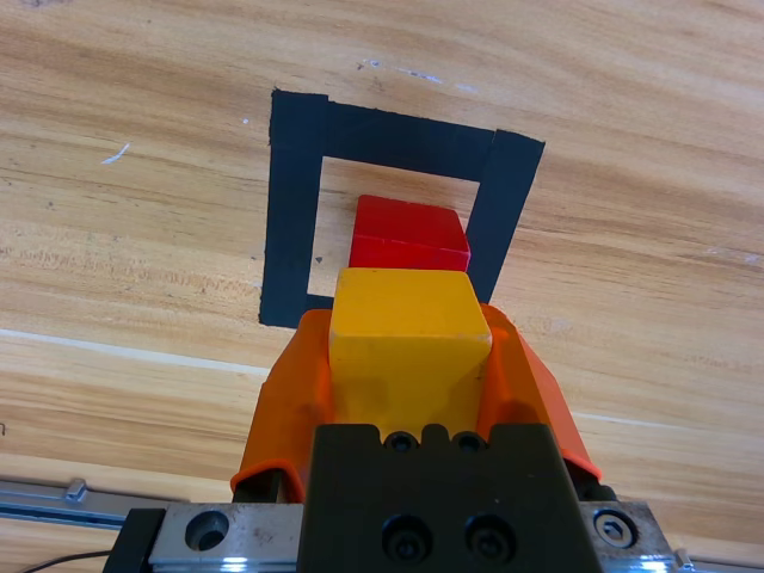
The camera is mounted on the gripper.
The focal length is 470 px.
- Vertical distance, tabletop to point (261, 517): 0.133 meters
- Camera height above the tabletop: 0.181 meters
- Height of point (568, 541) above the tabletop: 0.144 meters
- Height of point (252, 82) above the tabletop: 0.000 meters
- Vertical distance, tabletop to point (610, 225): 0.000 meters
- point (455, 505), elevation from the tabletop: 0.138 meters
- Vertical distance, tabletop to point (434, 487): 0.135 meters
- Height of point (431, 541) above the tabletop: 0.143 meters
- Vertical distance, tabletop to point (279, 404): 0.105 meters
